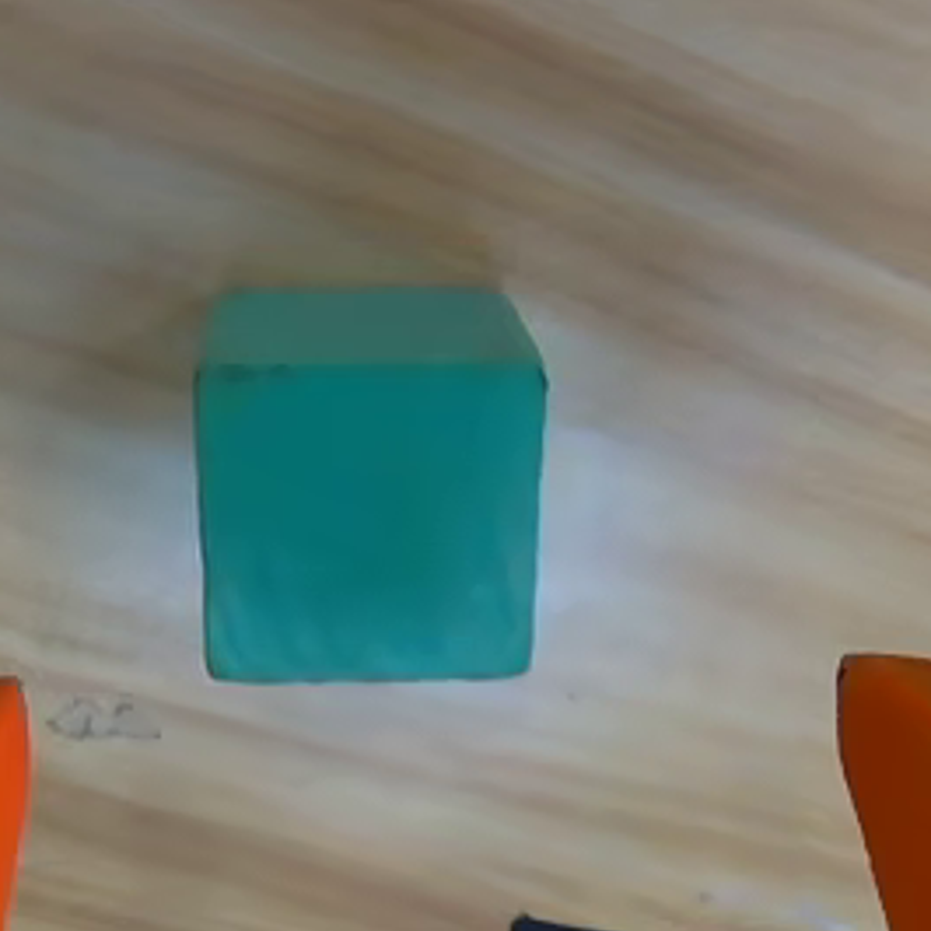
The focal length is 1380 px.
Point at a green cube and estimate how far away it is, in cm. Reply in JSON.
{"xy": [372, 421], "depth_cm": 15.7}
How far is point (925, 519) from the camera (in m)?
0.206
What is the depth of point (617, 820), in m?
0.229
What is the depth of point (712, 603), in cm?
21.2
